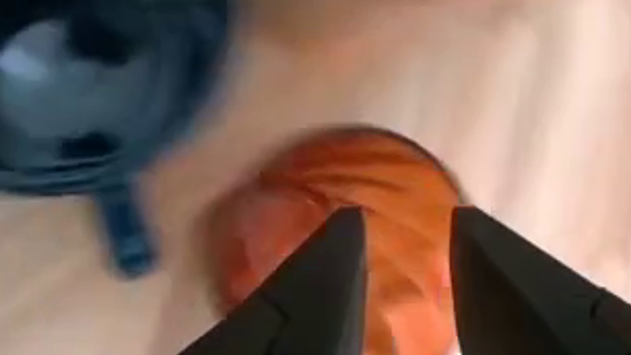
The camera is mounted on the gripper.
Seen from the camera, point (349, 17) lies at a depth of 20.5 centimeters.
Point (85, 289) lies at roughly 25.2 centimeters from the camera.
The distance from the camera to point (572, 38) is 37.3 centimeters.
Point (572, 38) and point (85, 289) sit about 28.9 centimeters from each other.
The distance from the camera to point (118, 236) is 19.3 centimeters.
From the look of it, point (97, 29) is 25.3 centimeters from the camera.
The distance from the camera to point (89, 250) is 25.3 centimeters.
